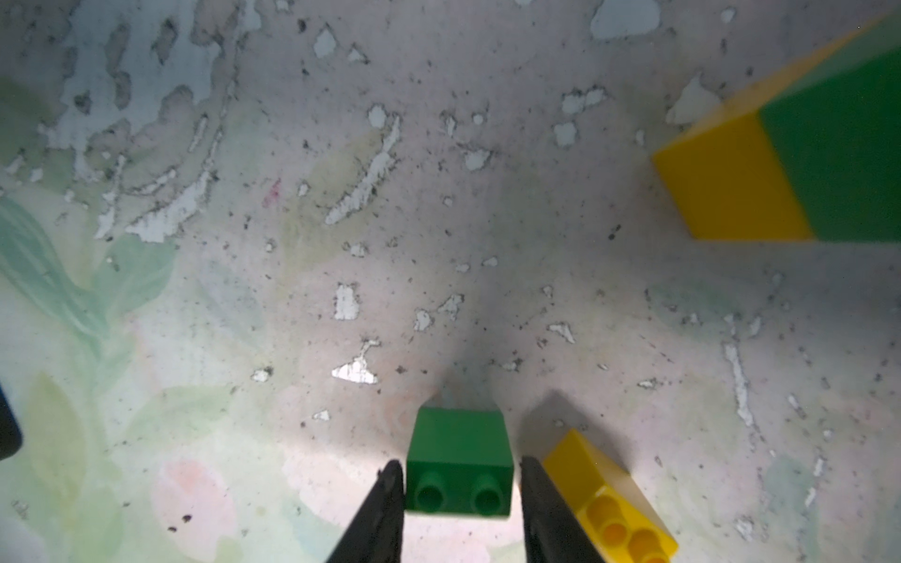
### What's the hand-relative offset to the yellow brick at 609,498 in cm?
4.5 centimetres right, then 0.5 centimetres down, then 0.4 centimetres back

